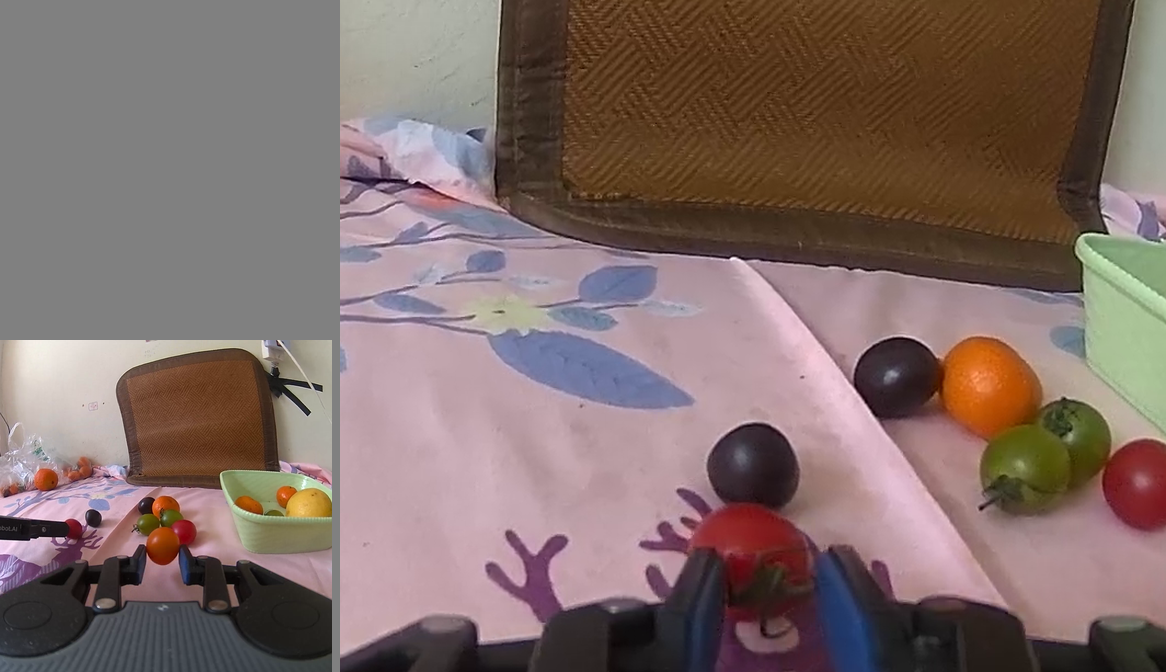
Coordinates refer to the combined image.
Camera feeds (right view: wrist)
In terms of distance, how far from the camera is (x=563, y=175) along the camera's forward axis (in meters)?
0.432

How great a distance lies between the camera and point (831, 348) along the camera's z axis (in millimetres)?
315

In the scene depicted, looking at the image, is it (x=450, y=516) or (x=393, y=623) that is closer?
(x=393, y=623)

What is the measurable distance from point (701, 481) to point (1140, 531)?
0.143 m

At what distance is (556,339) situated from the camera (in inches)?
10.97

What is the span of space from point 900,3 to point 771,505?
337 millimetres

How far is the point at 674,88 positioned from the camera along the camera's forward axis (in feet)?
1.433

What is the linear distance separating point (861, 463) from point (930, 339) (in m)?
0.115

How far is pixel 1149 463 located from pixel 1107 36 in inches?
13.88

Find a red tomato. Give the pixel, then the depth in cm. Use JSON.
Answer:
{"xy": [751, 555], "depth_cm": 15.3}

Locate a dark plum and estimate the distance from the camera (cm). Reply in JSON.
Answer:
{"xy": [751, 464], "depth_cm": 20.6}

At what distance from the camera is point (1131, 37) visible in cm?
50.7

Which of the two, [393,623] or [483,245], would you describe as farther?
[483,245]

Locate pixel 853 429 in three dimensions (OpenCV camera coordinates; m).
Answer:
(0.032, 0.029, 0.256)

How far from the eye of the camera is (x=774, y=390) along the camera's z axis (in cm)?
27.7

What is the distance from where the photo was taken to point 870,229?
443 mm

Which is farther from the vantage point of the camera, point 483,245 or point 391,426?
point 483,245

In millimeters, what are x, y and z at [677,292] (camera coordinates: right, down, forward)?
(-31, -18, 336)

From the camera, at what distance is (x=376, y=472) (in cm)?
19.5
